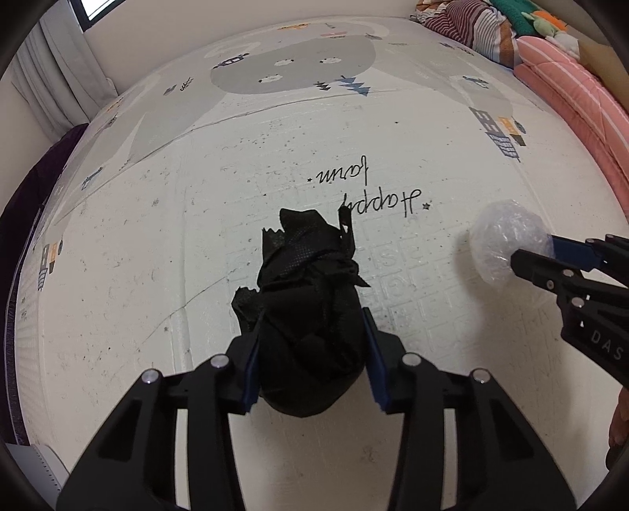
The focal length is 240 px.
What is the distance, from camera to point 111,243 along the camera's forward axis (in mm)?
224

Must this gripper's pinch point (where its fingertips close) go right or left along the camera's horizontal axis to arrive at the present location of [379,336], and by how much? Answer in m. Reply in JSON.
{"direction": "right", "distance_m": 0.026}

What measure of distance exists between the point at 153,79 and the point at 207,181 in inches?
32.53

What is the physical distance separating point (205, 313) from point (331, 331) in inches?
5.00

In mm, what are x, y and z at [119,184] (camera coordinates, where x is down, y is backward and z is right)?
(-109, -271, -310)

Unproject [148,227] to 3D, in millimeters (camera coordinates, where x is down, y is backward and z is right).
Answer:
(-30, -221, -190)

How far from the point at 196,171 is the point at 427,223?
0.25 metres

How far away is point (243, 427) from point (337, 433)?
0.233ft

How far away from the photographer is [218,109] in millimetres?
307

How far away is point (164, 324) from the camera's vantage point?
0.18 meters

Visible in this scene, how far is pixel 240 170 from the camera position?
0.765 ft

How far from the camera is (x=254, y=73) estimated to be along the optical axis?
363mm

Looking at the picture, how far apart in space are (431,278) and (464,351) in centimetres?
6.4

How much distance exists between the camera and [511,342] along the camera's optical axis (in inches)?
5.60

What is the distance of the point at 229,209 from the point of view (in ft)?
0.70

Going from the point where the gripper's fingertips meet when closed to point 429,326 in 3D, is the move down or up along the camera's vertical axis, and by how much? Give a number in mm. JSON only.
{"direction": "down", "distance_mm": 19}

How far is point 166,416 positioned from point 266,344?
0.168 ft

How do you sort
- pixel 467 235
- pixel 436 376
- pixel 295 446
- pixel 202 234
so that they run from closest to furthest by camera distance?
pixel 436 376
pixel 295 446
pixel 467 235
pixel 202 234

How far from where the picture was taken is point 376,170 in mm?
218

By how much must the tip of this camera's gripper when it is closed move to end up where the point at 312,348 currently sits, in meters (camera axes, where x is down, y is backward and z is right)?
(0.003, 0.038, -0.001)

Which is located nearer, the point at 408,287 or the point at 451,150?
the point at 408,287

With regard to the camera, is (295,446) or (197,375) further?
(295,446)

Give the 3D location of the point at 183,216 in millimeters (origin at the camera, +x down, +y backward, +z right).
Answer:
(-39, -219, -137)

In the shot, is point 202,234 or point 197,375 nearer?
point 197,375

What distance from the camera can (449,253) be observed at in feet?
0.59

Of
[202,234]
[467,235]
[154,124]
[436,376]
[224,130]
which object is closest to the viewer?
[436,376]

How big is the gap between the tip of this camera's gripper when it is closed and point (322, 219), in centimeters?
5.5
